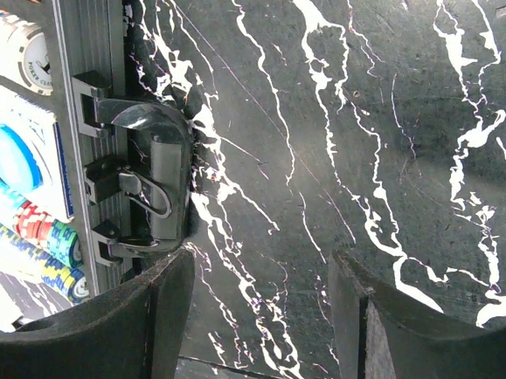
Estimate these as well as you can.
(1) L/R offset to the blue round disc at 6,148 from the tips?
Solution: left 16.9 centimetres
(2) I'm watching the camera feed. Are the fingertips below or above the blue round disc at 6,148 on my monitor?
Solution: below
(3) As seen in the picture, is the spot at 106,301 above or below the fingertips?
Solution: below
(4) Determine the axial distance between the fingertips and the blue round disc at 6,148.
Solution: about 11.0 centimetres
